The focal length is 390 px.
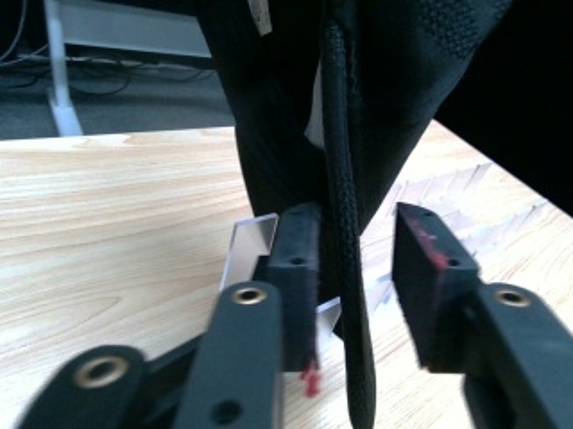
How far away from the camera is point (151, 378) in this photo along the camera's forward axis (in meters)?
0.06

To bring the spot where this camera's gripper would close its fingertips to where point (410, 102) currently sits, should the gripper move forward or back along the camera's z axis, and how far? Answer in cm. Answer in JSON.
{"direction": "back", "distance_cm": 2.6}

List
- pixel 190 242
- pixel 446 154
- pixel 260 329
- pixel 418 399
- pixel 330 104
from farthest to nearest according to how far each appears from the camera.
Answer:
pixel 446 154
pixel 190 242
pixel 418 399
pixel 330 104
pixel 260 329

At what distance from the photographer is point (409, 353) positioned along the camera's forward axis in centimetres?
25.8

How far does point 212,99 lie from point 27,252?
5.793ft

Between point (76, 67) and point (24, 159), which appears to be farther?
point (76, 67)

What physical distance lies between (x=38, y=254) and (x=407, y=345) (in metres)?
0.24

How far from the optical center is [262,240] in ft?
0.76

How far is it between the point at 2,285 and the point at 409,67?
0.809 feet

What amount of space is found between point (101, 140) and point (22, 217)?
10.7 centimetres

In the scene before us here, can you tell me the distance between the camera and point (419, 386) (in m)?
0.24

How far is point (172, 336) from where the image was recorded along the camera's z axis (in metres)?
0.23

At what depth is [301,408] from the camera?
21.4cm

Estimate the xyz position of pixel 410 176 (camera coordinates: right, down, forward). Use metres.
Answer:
(0.148, -0.046, 0.450)

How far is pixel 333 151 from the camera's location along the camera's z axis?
3.54 inches

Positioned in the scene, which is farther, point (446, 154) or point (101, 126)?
point (101, 126)

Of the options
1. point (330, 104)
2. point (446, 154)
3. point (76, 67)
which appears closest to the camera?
point (330, 104)

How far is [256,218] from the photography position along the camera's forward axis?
0.22 metres

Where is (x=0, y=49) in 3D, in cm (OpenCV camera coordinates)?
(-108.0, -63.1, 156.7)

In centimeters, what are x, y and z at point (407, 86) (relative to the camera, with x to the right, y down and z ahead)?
(2.7, -2.8, 8.3)

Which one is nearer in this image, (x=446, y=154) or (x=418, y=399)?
(x=418, y=399)

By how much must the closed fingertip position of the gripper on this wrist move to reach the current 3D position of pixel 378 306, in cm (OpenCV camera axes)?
(3.9, 5.1, 12.9)

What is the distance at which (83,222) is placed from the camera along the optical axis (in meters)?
0.28

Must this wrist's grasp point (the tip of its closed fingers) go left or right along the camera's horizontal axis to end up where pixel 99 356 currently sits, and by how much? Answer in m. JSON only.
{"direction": "left", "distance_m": 0.049}

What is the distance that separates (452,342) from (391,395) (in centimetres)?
17.6

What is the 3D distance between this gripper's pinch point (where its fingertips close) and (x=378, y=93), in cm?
4.3

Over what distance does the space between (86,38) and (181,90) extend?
50.6 cm
